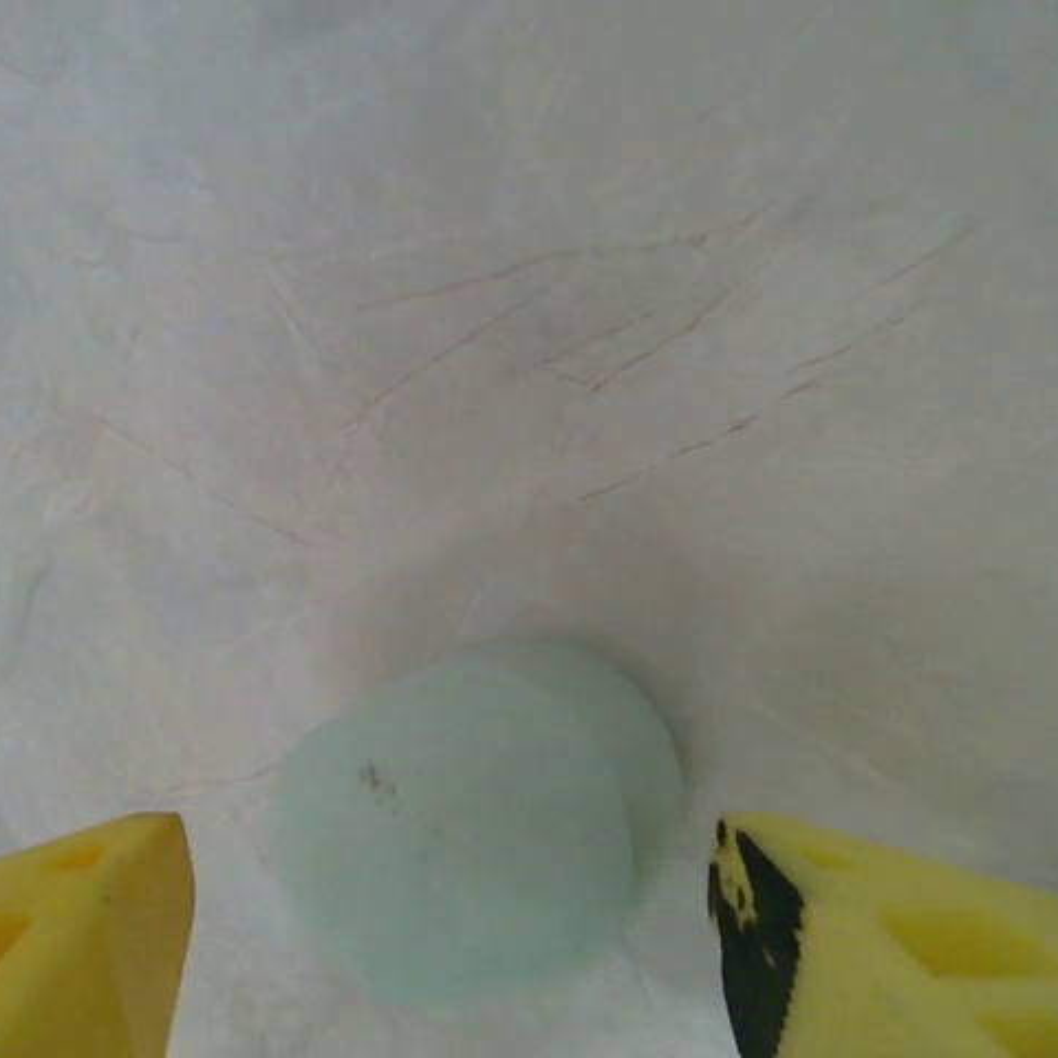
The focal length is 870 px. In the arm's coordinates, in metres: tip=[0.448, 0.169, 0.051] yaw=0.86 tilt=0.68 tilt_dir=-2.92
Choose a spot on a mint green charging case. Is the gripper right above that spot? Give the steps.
Mint green charging case: at (481, 816)
Where the gripper would land: (500, 822)
Gap right in the picture ≈ -0.002 m
Gap up in the picture ≈ -0.001 m
Picture right, in the arm's axes = (cos(yaw), sin(yaw)) = (cos(0.86), sin(0.86)) = (0.652, 0.758)
Picture up, in the arm's axes = (-sin(yaw), cos(yaw)) = (-0.758, 0.652)
Move = gap right · picture right + gap up · picture up = -0.002 · (0.652, 0.758) + (-0.001) · (-0.758, 0.652) = (-0.001, -0.002) m
New position = tip + move = (0.448, 0.169) + (-0.001, -0.002) = (0.447, 0.167) m
Distance to move = √((-0.001)² + (-0.002)²) = 0.002 m
Lined up (within 0.02 m)? 0.002 < 0.02, so yes
